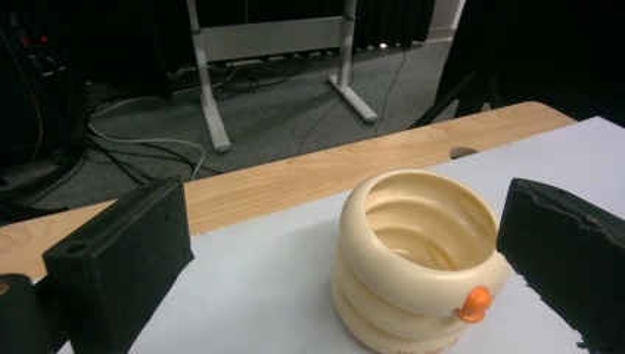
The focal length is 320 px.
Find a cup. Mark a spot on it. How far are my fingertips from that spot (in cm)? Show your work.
Where the fingertips would meet: at (339, 198), depth: about 11.4 cm
Cup: at (419, 276), depth: about 16.5 cm
Forward = object depth - fingertip depth = 16.5 - 11.4 = 5.1 cm
Right of the fingertips: about 4.5 cm
Down from the fingertips: about 4.4 cm
Distance = sqrt(forward^2 + right^2 + down^2) = sqrt(5.1^2 + 4.5^2 + 4.4^2) = 8.1 cm
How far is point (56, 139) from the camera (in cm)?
118.5
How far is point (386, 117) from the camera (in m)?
1.683
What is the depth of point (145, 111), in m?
1.627
